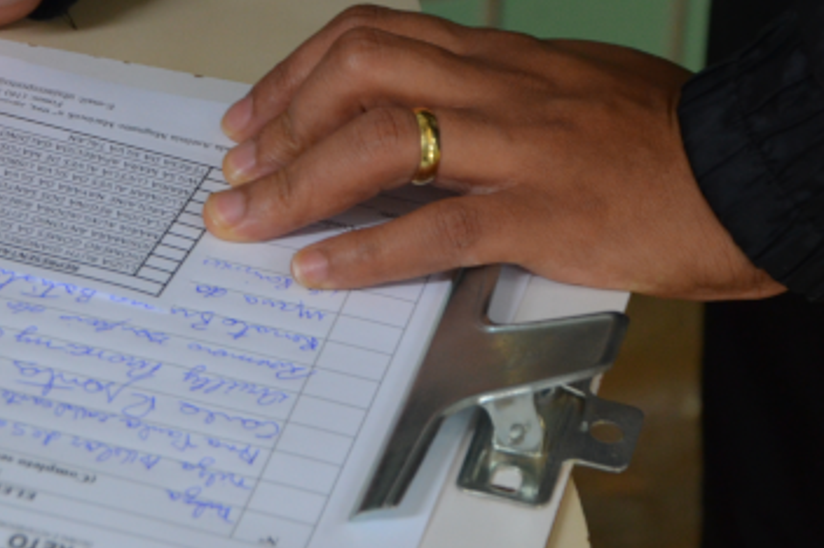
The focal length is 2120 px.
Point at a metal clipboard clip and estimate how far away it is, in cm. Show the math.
Location: (509, 401)
Edge pixels: (380, 455), (616, 354)
Span in the image = sqrt((616 - 380)^2 + (455 - 354)^2) = 257 px
Actual span: about 5.0 cm
Depth = focal length * actual span / span in the image = 2120 * 5.0 / 257 = 41.2 cm
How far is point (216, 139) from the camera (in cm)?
48.1
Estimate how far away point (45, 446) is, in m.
0.405
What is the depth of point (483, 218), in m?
0.448
